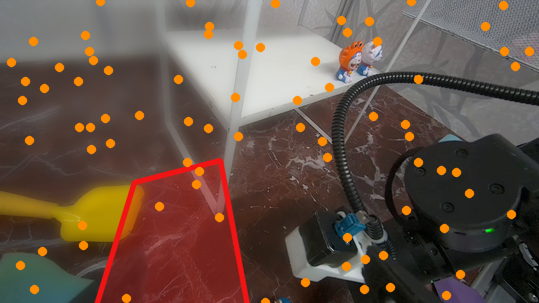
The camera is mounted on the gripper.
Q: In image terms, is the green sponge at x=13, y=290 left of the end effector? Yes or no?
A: Yes.
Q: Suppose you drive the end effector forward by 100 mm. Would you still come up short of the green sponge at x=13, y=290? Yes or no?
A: No.
